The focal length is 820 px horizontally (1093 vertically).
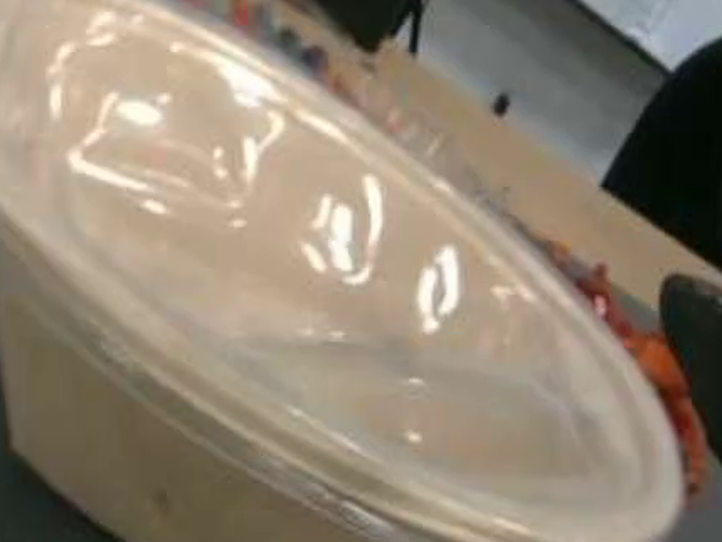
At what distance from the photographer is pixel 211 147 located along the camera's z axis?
237 millimetres

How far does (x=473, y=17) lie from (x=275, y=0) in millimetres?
2304

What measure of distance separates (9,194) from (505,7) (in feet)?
9.356

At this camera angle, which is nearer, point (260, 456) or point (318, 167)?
point (260, 456)

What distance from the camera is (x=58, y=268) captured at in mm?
124

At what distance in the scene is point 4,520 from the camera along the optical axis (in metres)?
0.169

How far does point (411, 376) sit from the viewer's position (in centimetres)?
23.3

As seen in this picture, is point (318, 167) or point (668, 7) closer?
point (318, 167)

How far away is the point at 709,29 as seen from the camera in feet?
9.285

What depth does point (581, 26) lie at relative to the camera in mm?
2912

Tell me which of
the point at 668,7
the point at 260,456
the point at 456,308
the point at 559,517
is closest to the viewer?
the point at 260,456

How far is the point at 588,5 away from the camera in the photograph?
2725 millimetres

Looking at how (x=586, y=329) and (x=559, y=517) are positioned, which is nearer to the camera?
(x=559, y=517)

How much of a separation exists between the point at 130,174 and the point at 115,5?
0.114 feet

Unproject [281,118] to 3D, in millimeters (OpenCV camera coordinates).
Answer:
(-25, -35, 251)

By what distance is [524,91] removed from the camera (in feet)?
9.804

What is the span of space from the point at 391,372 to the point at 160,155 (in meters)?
0.079

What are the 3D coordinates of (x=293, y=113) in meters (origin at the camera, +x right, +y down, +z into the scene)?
(-0.021, -0.036, 0.254)

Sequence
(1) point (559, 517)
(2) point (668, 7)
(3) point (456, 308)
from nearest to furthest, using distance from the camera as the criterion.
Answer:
1. (1) point (559, 517)
2. (3) point (456, 308)
3. (2) point (668, 7)

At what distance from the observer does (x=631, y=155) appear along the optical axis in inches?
80.80

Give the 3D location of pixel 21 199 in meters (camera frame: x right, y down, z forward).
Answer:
(-0.057, -0.009, 0.130)

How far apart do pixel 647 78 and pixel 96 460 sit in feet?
10.124
